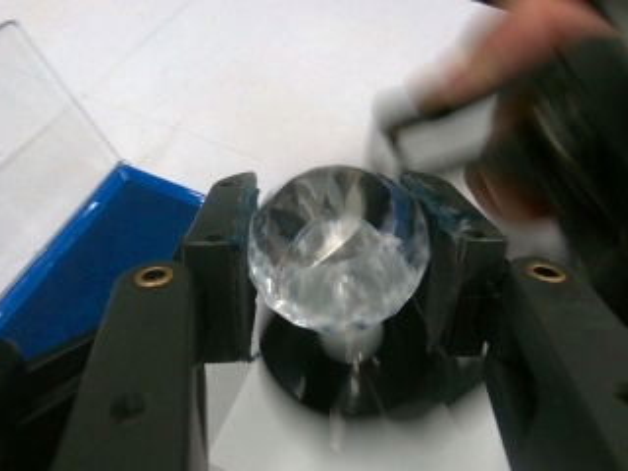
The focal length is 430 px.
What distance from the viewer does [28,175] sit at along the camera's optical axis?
25.2 centimetres

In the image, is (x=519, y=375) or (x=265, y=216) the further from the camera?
(x=265, y=216)

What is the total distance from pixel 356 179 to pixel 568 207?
0.232 feet

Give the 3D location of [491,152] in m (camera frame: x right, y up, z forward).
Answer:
(0.055, 0.026, 0.133)

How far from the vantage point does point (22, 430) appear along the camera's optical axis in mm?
60

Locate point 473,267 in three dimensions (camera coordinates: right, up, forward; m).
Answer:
(0.030, -0.006, 0.081)

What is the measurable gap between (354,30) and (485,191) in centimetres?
28.3

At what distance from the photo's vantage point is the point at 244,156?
0.28 meters

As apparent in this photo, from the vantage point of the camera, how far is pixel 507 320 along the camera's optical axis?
77mm

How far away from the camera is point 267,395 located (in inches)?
7.81

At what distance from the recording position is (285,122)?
0.30 meters

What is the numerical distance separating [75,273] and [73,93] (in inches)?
6.19

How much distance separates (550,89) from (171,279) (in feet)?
0.37

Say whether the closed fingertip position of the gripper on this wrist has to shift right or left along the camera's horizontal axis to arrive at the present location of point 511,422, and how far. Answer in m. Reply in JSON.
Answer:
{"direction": "right", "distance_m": 0.031}

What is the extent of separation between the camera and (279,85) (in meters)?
0.32

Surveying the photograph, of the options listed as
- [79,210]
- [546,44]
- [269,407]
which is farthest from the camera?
[79,210]

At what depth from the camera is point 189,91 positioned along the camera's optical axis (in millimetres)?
307

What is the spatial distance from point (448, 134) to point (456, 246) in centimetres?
6.4

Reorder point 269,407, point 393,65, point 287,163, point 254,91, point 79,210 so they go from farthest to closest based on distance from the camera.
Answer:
point 393,65 → point 254,91 → point 287,163 → point 79,210 → point 269,407

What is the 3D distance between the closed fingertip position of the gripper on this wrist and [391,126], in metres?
0.05

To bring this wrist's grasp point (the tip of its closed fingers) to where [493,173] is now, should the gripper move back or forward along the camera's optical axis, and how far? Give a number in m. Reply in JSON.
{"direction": "forward", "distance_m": 0.029}

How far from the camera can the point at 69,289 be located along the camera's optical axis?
200mm

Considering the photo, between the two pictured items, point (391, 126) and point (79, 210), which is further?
point (79, 210)

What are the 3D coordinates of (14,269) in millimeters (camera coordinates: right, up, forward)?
(-157, -18, 219)

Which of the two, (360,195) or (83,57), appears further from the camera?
(83,57)

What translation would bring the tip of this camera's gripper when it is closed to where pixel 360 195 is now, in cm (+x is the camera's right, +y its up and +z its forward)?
(0.8, 0.5, -1.1)

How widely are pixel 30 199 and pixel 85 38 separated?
0.16 meters
